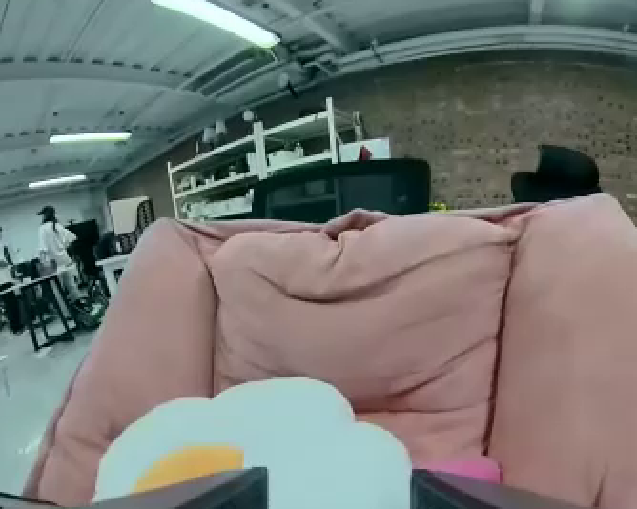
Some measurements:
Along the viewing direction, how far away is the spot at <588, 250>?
About 0.2 m
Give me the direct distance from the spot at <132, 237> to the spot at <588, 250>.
About 2.0 m
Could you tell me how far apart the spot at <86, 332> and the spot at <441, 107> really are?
About 4.5 m
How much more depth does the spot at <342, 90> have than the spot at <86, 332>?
About 0.7 m
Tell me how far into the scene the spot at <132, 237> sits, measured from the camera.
About 1.6 m
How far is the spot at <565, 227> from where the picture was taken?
About 0.2 m
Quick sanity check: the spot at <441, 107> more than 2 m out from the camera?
Yes
